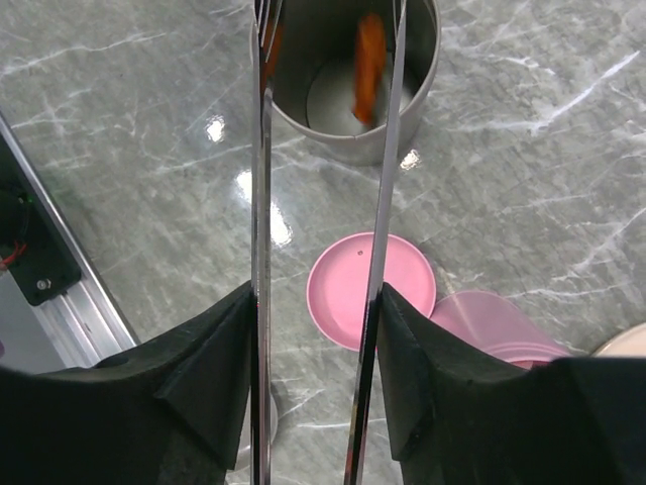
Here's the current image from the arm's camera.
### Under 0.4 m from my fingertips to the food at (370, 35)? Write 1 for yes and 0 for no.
1

